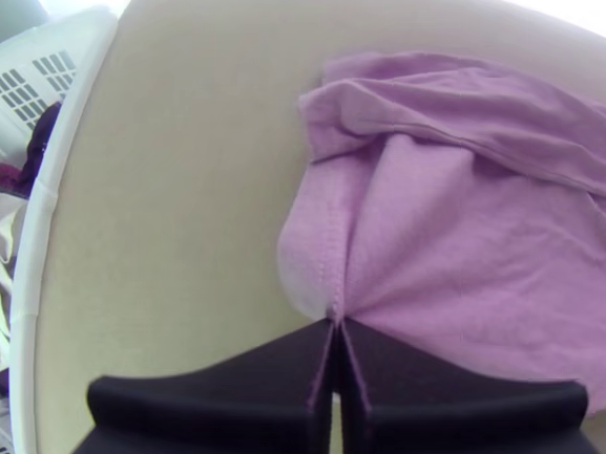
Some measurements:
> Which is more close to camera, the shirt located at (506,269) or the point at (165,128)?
the shirt located at (506,269)
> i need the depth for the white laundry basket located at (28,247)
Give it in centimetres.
23.0 cm
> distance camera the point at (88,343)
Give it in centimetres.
22.2 cm
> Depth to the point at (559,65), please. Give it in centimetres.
27.6 cm
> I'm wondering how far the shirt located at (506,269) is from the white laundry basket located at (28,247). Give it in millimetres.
350 mm
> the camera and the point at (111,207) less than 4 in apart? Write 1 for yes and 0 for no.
0
